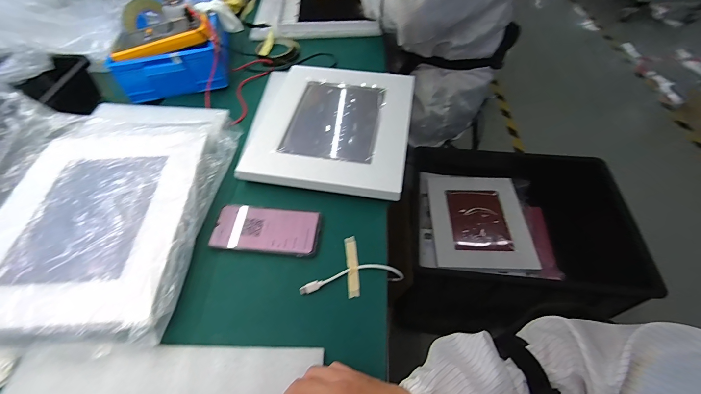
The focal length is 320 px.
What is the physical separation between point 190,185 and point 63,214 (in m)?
0.165

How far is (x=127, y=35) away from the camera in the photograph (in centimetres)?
66.2

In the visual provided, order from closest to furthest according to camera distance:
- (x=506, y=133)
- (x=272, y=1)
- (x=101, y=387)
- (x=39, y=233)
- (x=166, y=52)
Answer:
1. (x=101, y=387)
2. (x=39, y=233)
3. (x=166, y=52)
4. (x=272, y=1)
5. (x=506, y=133)

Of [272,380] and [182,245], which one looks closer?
[272,380]

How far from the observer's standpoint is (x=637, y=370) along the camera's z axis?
0.897ft

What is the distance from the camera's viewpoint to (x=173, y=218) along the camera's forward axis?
427mm

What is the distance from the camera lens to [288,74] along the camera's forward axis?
0.661m

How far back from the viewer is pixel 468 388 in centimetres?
26.7

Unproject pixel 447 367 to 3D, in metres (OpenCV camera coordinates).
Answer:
(0.085, 0.150, 0.284)

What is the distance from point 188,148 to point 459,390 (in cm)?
47.6

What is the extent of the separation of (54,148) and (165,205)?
23.9 centimetres

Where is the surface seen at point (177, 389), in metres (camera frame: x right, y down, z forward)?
(-0.175, 0.195, 0.326)

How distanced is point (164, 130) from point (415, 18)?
1.749ft

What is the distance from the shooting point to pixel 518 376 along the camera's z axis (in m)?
0.285

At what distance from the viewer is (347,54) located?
0.740 meters

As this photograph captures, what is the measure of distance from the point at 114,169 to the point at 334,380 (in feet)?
1.432

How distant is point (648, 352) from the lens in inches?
10.92

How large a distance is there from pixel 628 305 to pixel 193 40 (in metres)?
1.092

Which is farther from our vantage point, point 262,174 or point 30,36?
point 30,36

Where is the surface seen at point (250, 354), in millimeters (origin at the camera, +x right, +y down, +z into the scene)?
(-110, 173, 356)

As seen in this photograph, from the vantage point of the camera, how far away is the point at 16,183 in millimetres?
461

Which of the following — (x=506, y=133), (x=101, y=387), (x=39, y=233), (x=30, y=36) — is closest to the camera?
(x=101, y=387)
